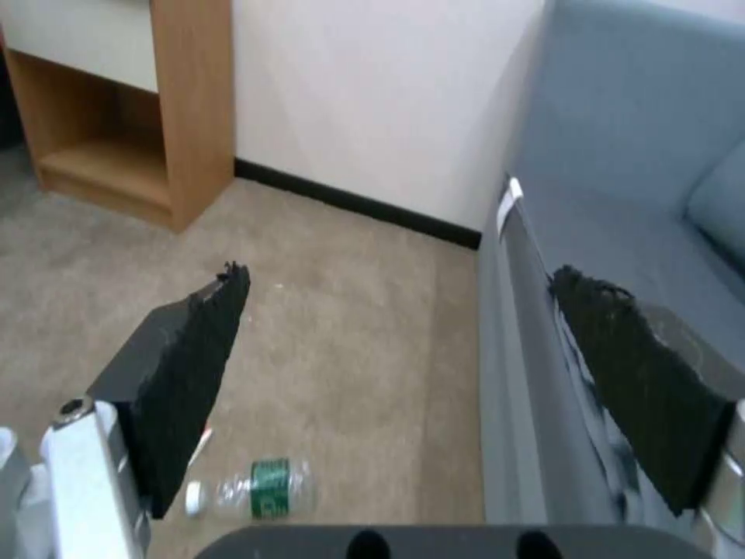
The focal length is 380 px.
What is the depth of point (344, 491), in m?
0.632
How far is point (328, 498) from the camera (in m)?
0.619
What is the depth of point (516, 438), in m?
0.514
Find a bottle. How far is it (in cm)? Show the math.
Pixel: (278, 486)
Endpoints: (185, 498), (314, 484)
Size in pixels = √((314 − 185)² + (498 − 484)²) = 130 px
Real size ≈ 19.3 cm
Depth = focal length × real size ÷ size in pixels = 380 × 19.3 ÷ 130 = 56.4 cm
